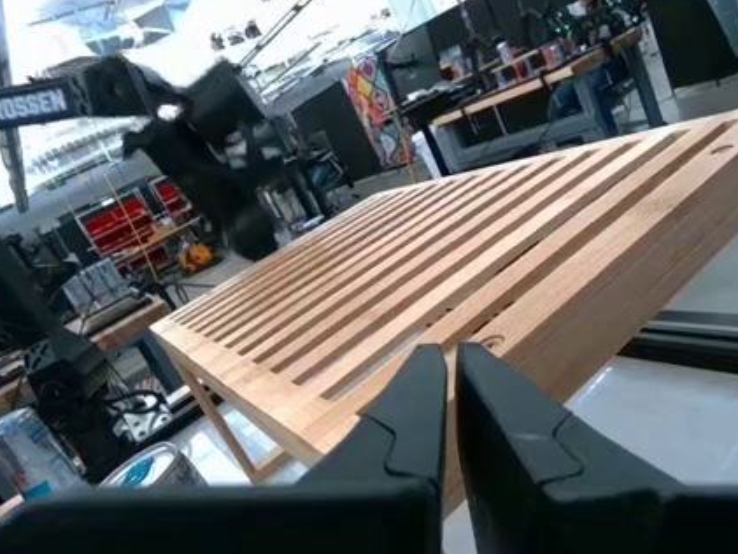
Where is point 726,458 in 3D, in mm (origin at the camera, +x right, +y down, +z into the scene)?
(188, 95, 286)

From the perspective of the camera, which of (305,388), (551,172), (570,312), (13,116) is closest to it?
(570,312)

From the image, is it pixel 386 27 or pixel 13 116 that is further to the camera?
pixel 386 27

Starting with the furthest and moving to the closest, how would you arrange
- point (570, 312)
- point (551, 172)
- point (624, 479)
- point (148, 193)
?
1. point (148, 193)
2. point (551, 172)
3. point (570, 312)
4. point (624, 479)

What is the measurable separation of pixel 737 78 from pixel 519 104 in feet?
4.692

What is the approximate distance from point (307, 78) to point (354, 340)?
182.46 inches

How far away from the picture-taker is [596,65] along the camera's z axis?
287.8cm

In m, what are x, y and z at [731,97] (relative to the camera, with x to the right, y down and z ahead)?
(2.165, -1.071, 3.255)

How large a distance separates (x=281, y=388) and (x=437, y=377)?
0.402ft

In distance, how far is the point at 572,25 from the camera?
10.088 ft

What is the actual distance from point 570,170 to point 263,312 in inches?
7.00

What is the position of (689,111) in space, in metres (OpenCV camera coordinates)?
(1.988, -1.026, 3.398)

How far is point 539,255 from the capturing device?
0.638 feet

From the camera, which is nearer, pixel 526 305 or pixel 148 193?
pixel 526 305

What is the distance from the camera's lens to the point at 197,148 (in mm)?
597

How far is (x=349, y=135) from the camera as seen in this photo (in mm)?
4368

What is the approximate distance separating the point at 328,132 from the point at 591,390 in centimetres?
424.6

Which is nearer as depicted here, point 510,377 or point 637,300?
point 510,377

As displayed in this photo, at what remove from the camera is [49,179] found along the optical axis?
395.5 centimetres

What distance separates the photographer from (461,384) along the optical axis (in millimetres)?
93

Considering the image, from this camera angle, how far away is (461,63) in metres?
3.694

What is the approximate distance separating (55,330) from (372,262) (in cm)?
52.6

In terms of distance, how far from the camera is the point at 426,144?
380.4cm
